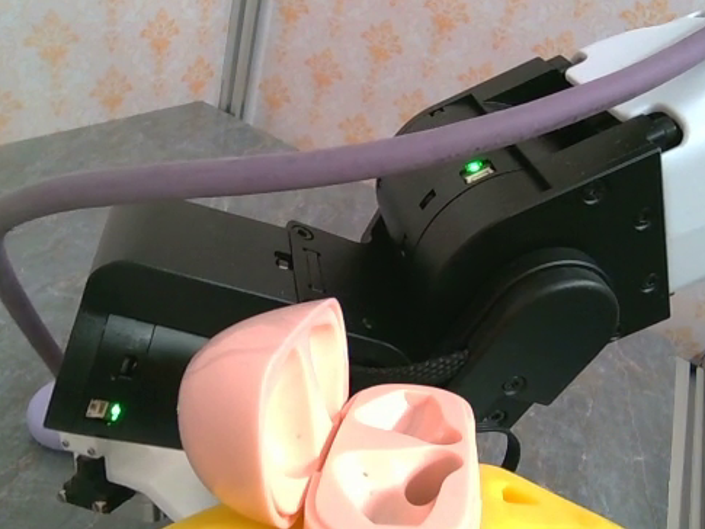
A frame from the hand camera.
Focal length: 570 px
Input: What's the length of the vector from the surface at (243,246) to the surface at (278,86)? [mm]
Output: The distance is about 731 millimeters.
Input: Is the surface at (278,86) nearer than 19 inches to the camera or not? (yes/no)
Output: no
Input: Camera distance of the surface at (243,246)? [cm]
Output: Estimated at 15.9 centimeters.
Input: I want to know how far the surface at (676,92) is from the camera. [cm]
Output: Depth: 13.4 centimeters.
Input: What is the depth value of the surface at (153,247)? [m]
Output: It's 0.141 meters away.
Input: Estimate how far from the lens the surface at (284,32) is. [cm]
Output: The surface at (284,32) sits about 80.5 centimeters away.
